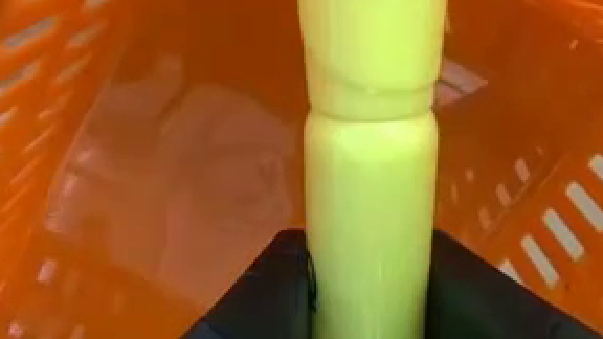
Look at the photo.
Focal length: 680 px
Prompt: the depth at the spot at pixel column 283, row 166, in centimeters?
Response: 14.1 cm.

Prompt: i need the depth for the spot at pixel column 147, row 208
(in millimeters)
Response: 146 mm.

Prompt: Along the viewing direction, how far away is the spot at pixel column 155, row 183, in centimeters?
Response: 14.3 cm.

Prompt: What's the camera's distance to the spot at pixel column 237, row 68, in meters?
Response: 0.131 m.

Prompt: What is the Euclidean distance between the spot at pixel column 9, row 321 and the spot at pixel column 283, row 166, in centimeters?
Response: 7.7 cm.

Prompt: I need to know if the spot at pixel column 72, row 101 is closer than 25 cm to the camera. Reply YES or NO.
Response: YES.

